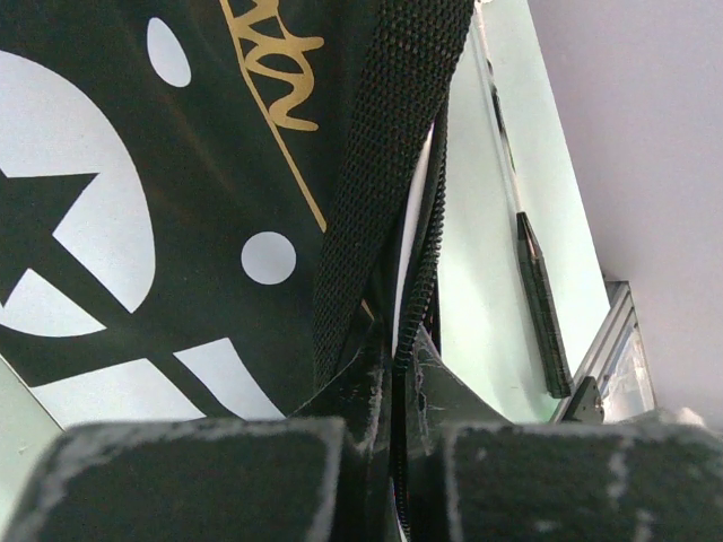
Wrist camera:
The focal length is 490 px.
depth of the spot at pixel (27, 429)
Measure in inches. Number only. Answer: 8.3
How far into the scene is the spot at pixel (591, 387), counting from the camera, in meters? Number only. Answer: 0.583
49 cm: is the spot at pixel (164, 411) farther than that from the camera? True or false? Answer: False
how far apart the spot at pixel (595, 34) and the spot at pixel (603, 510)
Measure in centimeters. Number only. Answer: 70.1
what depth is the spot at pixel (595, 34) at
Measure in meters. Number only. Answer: 0.587
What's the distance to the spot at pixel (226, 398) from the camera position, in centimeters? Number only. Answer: 25.1
